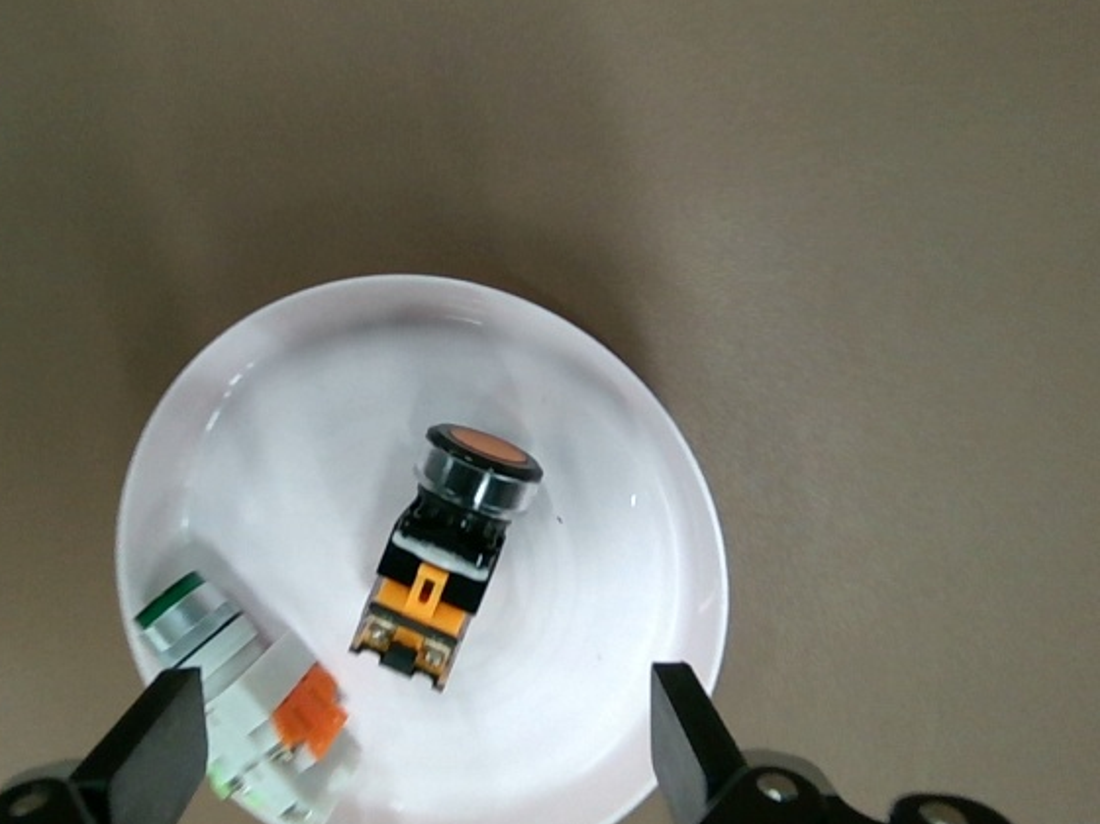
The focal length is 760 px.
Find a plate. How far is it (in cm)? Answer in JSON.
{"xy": [669, 458], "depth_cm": 21.4}
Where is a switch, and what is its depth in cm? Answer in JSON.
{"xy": [450, 560], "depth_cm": 19.8}
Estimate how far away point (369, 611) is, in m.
0.21
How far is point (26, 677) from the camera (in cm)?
27.1
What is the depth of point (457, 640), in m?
0.20
